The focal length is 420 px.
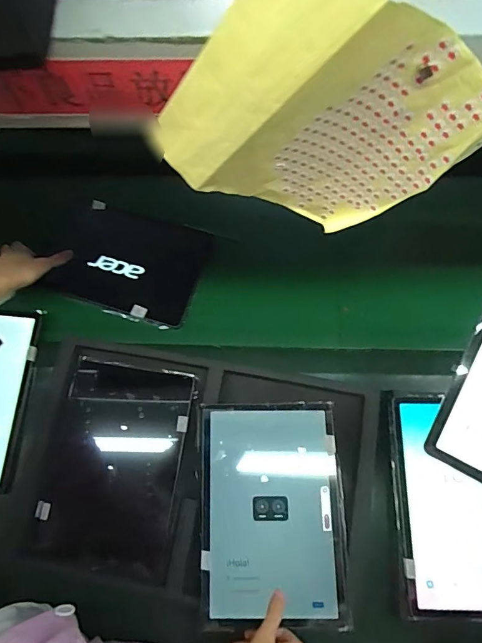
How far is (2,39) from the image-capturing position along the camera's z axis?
165 millimetres

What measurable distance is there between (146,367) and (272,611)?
34.3 centimetres

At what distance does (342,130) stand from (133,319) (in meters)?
0.486

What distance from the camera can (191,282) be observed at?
665 millimetres

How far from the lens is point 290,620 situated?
1.556 ft

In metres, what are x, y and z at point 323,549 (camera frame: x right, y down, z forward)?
(0.098, 0.273, 0.499)

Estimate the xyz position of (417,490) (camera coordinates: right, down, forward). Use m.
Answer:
(0.221, 0.213, 0.531)

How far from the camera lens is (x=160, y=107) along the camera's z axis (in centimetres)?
21.8

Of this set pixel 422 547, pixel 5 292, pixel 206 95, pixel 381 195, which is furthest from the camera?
pixel 5 292

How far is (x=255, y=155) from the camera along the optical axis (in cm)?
22.3

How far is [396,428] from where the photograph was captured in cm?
54.8

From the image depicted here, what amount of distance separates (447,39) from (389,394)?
1.481 ft

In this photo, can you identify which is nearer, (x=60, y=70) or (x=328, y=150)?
(x=60, y=70)

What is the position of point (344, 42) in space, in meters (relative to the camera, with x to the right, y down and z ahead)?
(0.038, -0.101, 0.161)

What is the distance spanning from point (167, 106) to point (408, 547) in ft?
1.754

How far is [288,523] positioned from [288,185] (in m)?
0.411

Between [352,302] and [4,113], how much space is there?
0.535 metres

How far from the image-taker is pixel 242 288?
67.3 centimetres

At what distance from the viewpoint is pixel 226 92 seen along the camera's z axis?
0.189 metres

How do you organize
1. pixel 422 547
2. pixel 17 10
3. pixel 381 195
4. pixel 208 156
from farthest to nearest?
pixel 422 547, pixel 381 195, pixel 208 156, pixel 17 10

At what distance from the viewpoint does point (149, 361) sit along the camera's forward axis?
60.5 cm

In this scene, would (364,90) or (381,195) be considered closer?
(364,90)
